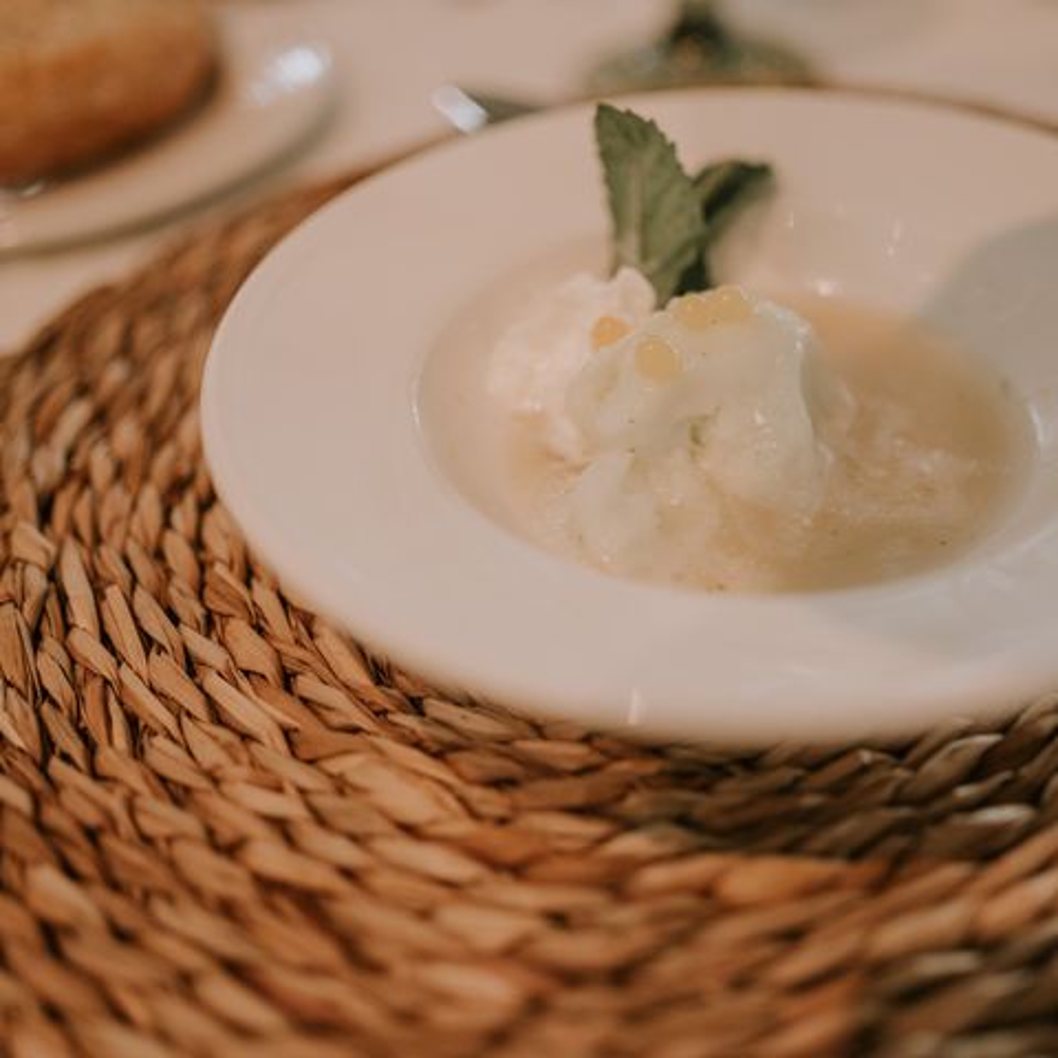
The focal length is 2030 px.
How much depth separates pixel (735, 832) from the mint leaf garnish at (649, 199)? [m] Digits only.
Answer:
0.096
How much depth separates pixel (858, 629) from pixel (474, 378)? [m] Digits only.
Answer:
0.100
From where this photo was taken, how far away is pixel (461, 547)? [m] Digits only.
Answer:
0.362
Find the real distance, not the image one, between the mint leaf garnish at (649, 199) and pixel (858, 629). [m] Digits only.
Answer:
0.147
Pixel (474, 378) from pixel (461, 547), distance? [m] Digits only.
Answer:
0.090
